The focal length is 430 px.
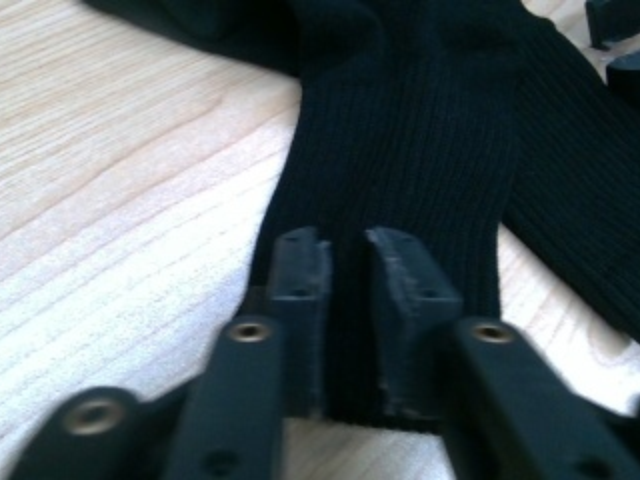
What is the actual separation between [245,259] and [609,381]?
0.319ft

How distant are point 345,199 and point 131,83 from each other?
0.083 meters

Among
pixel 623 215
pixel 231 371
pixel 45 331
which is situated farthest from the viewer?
pixel 623 215

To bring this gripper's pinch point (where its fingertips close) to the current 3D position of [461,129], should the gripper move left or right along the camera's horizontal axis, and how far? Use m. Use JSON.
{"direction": "right", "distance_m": 0.036}

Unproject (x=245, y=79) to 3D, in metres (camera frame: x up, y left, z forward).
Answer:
(0.054, 0.025, 0.144)

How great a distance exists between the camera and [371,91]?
13.8 cm

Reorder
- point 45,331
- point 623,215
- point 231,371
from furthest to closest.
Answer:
point 623,215 > point 45,331 > point 231,371

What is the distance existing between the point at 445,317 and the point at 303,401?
0.028 m

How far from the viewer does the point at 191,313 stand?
105mm

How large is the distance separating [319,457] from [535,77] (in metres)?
0.137

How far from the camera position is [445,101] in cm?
13.5

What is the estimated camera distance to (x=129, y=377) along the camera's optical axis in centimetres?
9.7

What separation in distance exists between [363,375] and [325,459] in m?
0.023

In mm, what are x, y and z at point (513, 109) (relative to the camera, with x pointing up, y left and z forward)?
(42, -61, 140)

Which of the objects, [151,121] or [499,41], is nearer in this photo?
[151,121]

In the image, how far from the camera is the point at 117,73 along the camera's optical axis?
138 mm

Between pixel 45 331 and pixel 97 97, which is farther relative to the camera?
pixel 97 97

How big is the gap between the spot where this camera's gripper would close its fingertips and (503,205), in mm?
45

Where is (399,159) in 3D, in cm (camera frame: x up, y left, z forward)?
(2.2, -2.1, 12.0)

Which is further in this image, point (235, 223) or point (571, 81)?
point (571, 81)

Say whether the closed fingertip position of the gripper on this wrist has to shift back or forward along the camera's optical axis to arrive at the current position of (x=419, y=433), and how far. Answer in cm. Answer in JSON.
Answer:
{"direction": "back", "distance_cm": 2.5}

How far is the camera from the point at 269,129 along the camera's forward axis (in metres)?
0.135

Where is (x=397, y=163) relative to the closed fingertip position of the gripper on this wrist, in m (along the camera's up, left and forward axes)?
(0.028, -0.015, 0.006)

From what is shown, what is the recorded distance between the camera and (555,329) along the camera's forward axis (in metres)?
0.116

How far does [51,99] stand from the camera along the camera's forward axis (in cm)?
13.0

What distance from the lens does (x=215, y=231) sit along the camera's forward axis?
116 millimetres

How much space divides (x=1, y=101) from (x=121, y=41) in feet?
0.140
